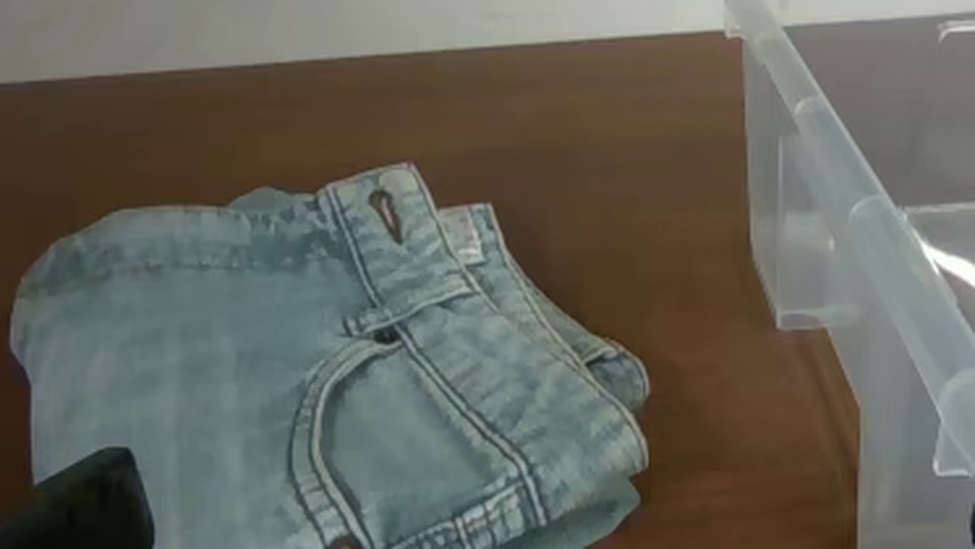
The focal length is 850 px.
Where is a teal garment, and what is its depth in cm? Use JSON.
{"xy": [309, 343], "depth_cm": 31.6}
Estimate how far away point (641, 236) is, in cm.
41.8
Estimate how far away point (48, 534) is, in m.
0.08
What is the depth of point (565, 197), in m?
0.45
